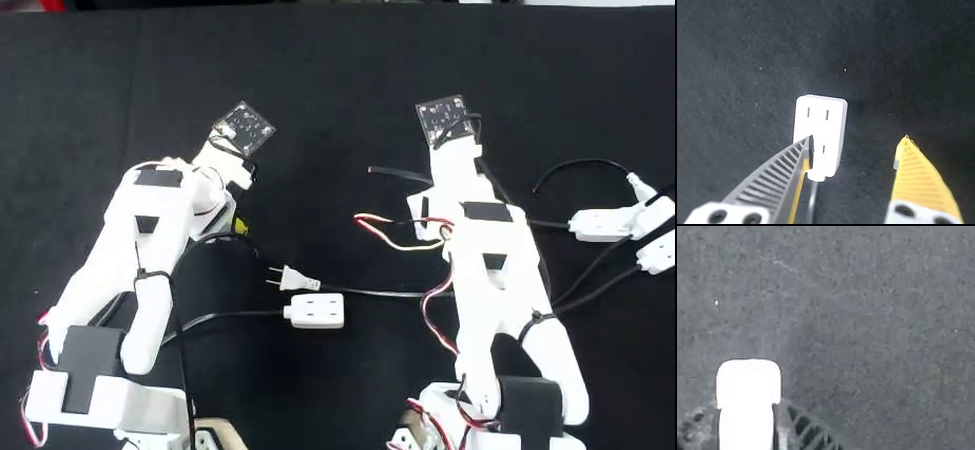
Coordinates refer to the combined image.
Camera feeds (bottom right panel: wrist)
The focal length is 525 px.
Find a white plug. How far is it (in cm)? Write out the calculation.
Pixel: (748, 398)
Edges: (719, 432), (772, 432)
Size in pixels = 772 - 719 = 53 px
Physical size ~ 1.2 cm
Distance from the camera = focal length * physical size / size in pixels = 525 * 1.2 / 53 = 11.9 cm
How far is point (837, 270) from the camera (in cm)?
16.8
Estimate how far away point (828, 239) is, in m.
0.168
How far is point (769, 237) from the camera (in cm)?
16.6
